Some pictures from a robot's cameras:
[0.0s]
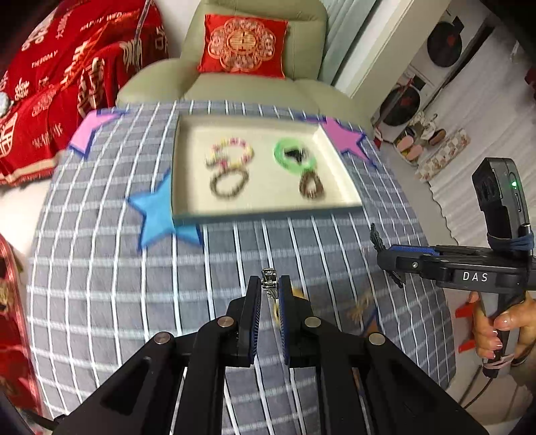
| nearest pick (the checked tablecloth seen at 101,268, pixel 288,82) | the checked tablecloth seen at 101,268 |
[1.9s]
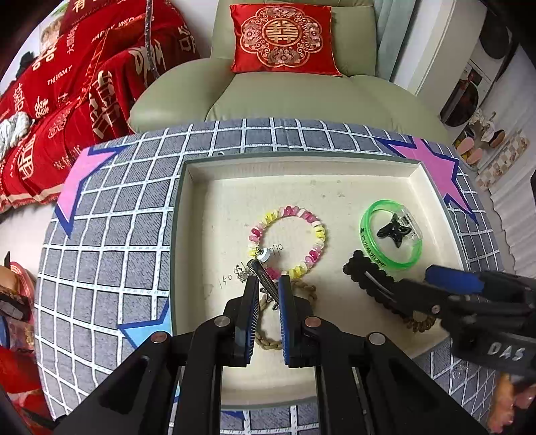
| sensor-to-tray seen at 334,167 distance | 21.4 cm |
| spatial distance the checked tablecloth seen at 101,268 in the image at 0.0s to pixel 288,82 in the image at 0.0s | 97.8 cm |
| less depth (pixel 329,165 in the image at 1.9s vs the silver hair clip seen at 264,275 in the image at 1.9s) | the silver hair clip seen at 264,275 in the image at 1.9s |
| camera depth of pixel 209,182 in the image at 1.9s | 20.7 cm |
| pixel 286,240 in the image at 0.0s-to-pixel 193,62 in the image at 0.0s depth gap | 40.7 cm |
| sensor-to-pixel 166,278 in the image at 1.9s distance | 16.5 cm |
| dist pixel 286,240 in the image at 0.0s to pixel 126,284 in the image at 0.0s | 21.2 cm |
